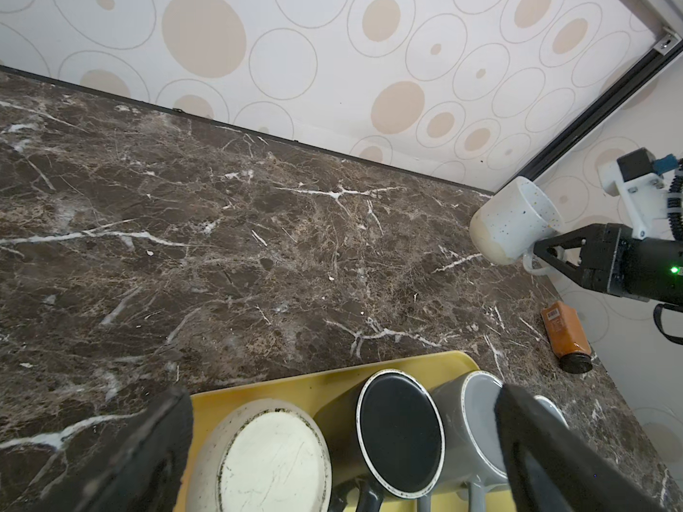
- Looking at the picture, what's the actual width of the orange bottle (inches)? Digits only.
= 2.3
- closer one? the speckled mug / the orange bottle
= speckled mug
